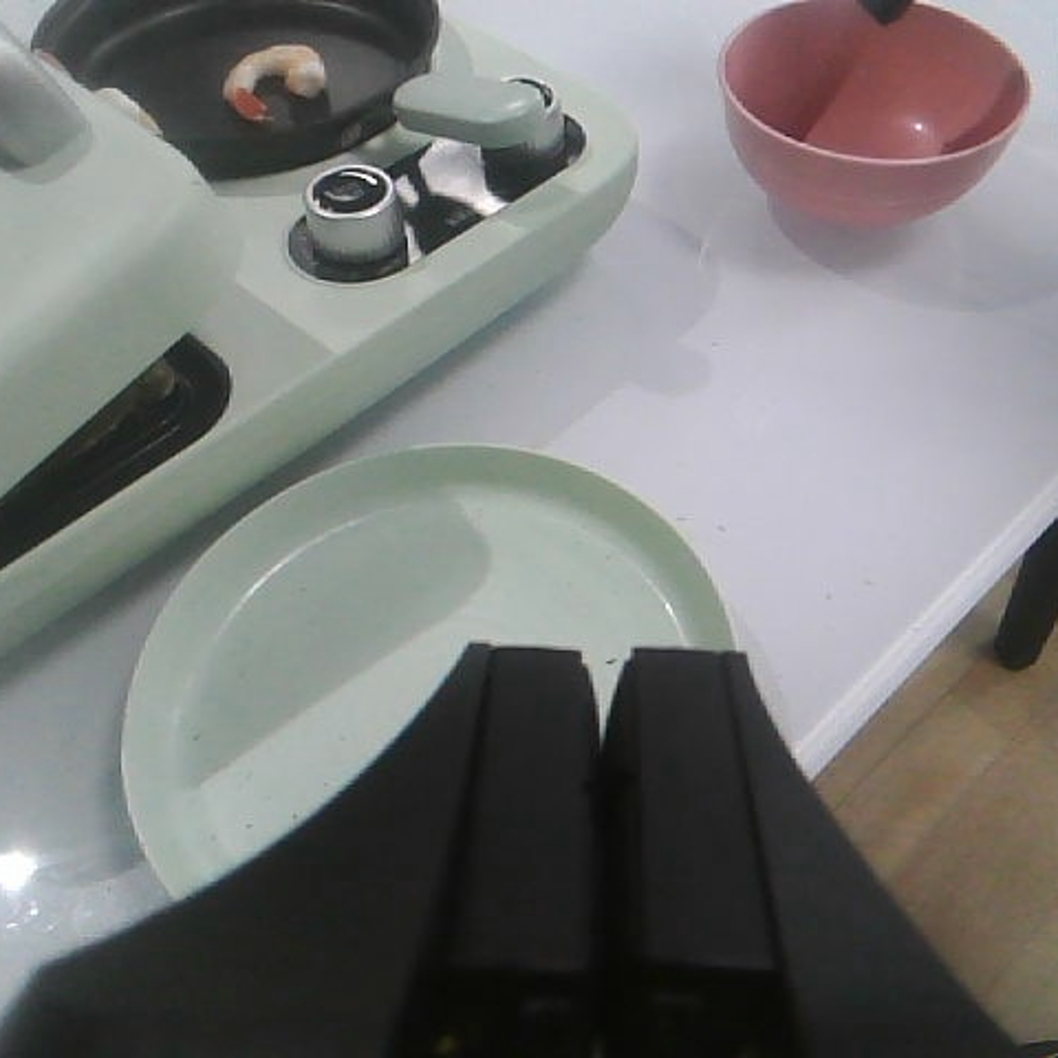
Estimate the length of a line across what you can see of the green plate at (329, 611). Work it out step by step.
True size ~ 17.7 cm
Edge pixels: (124, 740), (648, 507)
Apparent size = sqrt((648 - 124)**2 + (740 - 507)**2) = 573 px
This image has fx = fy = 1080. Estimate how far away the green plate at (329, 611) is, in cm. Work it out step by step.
Distance = focal length * true size / apparent size = 1080 * 17.7 / 573 = 33.4 cm
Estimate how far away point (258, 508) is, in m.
0.366
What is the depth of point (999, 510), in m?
0.399
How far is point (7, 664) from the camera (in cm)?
35.6
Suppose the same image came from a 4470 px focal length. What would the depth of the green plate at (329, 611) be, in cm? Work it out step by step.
Distance = focal length * true size / apparent size = 4470 * 17.7 / 573 = 138.1 cm
